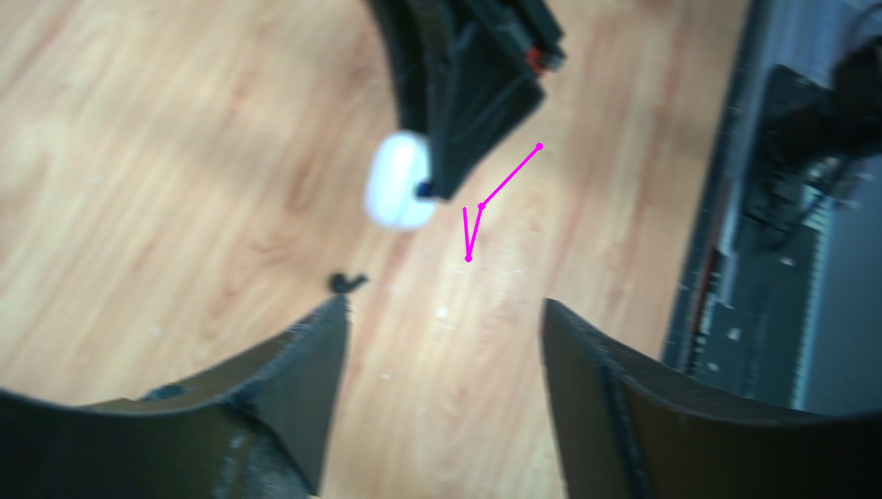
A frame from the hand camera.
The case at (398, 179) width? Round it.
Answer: 3 centimeters
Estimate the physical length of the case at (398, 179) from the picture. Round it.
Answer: 5 centimeters
